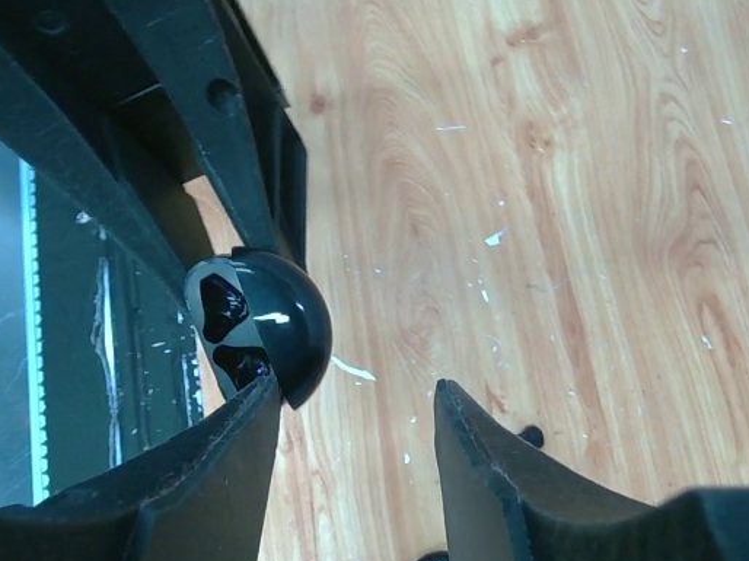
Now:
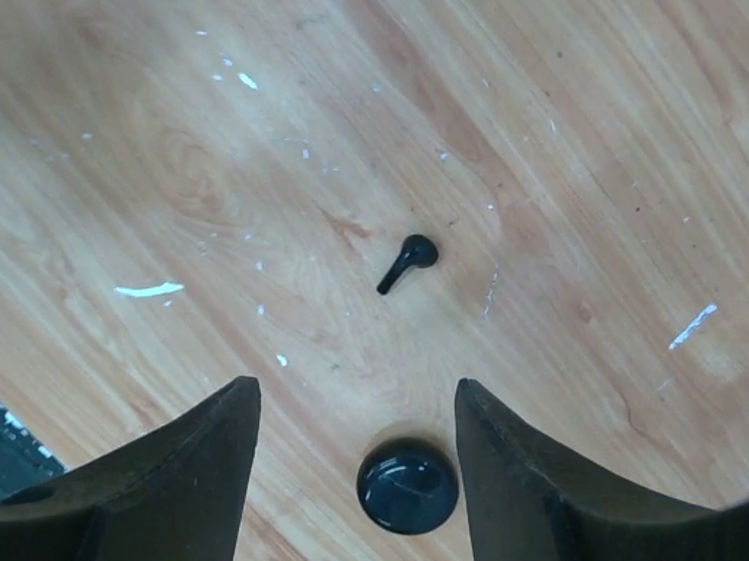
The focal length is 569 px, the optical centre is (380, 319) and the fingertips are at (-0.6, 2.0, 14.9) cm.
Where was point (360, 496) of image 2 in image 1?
out of view
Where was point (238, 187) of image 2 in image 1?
[445, 344]
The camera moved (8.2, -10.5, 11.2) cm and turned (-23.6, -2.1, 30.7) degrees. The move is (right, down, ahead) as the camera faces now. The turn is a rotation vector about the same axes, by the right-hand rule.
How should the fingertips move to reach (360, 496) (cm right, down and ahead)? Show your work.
In image 1: out of view, so can't triangulate
Estimated depth ≈ 27.2 cm
Right of the camera = (x − centre x) × depth ÷ focal length = (360 − 380) × 27.2 ÷ 569 = -1.0 cm
Down from the camera = (y − centre y) × depth ÷ focal length = (496 − 319) × 27.2 ÷ 569 = 8.5 cm
From the fingertips = (right, down, depth) − fingertips = (-1.0, 8.5, 27.2) − (-0.6, 2.0, 14.9) = (-0.4, 6.5, 12.3) cm
Between the fingers? no
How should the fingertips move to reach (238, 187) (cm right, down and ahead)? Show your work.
In image 1: (445, 344)
Lens distortion: small
Corrected for the turn = (445, 344) rotated by (23.6, 2.1, -30.7) degrees = (410, 64)
Disparity in x = 410 − 238 = 172 px
Pixels from centre = 410 − 380 = 30 px
Depth = (focal length × move right − pixels from centre × move ahead) ÷ disparity = (569 × 8.2 − 30 × 11.2) ÷ 172 = (4665.8 − 336) ÷ 172 = 4329.8 ÷ 172 = 25.2 cm
Right of the camera = (x − centre x) × depth ÷ focal length = (238 − 380) × 25.2 ÷ 569 = -6.3 cm
Down from the camera = (y − centre y) × depth ÷ focal length = (187 − 319) × 25.2 ÷ 569 = -5.8 cm
From the fingertips = (right, down, depth) − fingertips = (-6.3, -5.8, 25.2) − (-0.6, 2.0, 14.9) = (-5.7, -7.8, 10.3) cm
Between the fingers? no
